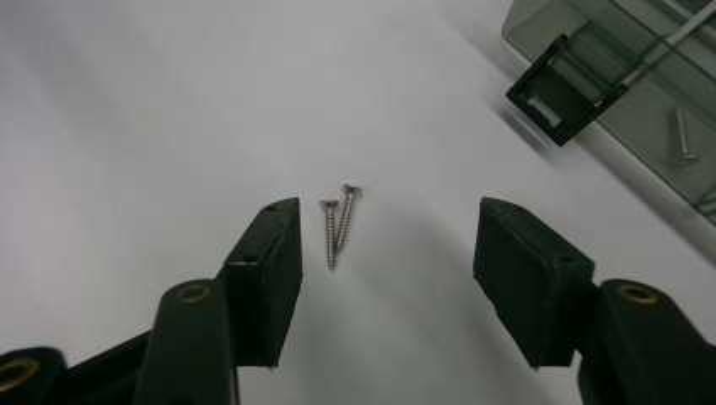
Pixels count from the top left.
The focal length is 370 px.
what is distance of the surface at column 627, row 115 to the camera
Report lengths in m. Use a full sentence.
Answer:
The z-distance from the camera to the surface at column 627, row 115 is 0.121 meters.
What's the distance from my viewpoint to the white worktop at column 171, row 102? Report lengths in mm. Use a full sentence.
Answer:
Seen from the camera, the white worktop at column 171, row 102 lies at a depth of 152 millimeters.
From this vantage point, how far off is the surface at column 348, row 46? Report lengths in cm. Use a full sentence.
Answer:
The distance from the camera to the surface at column 348, row 46 is 15.4 centimeters.
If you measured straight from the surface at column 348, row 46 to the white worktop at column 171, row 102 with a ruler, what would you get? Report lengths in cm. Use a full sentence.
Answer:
The estimated distance from the white worktop at column 171, row 102 to the surface at column 348, row 46 is 7.8 centimeters.
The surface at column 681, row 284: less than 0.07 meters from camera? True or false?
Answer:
false
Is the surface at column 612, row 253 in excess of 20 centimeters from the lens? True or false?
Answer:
false
